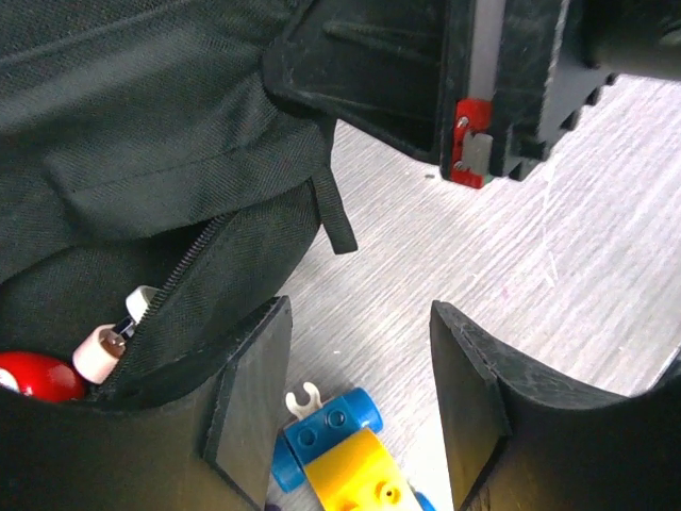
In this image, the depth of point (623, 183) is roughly 34.3 cm.
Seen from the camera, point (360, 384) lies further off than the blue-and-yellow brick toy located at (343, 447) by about 8.0 cm.
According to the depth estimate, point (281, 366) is 13.3 cm from the camera.
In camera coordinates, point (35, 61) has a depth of 13.4 cm.
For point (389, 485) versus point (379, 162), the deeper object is point (379, 162).
